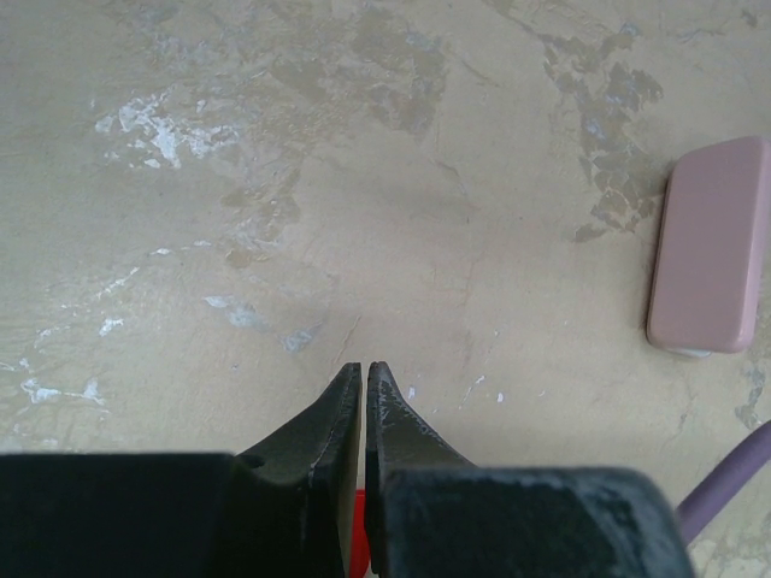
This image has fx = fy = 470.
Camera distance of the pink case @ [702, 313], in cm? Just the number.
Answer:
34.2
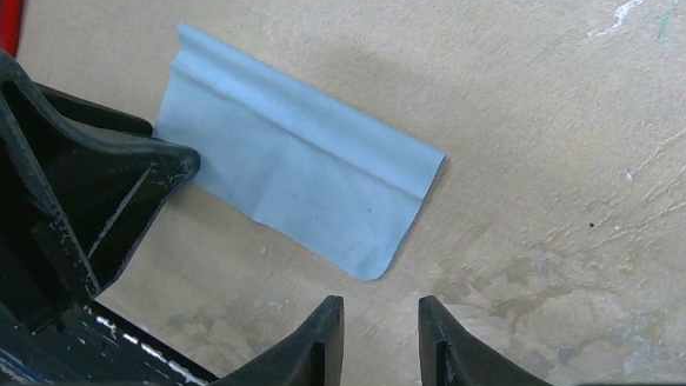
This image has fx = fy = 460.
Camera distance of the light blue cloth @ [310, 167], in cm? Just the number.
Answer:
20.9
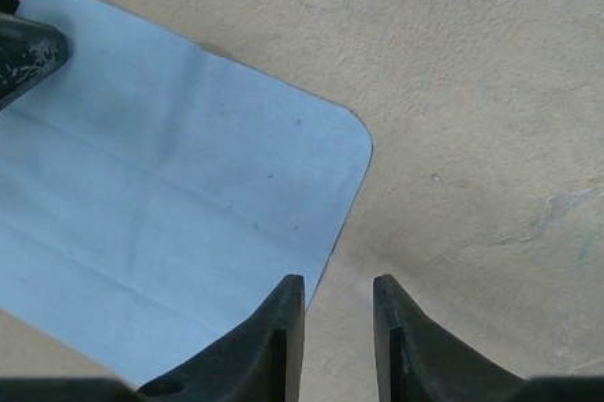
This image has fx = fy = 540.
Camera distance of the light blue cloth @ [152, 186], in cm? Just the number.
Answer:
18.8
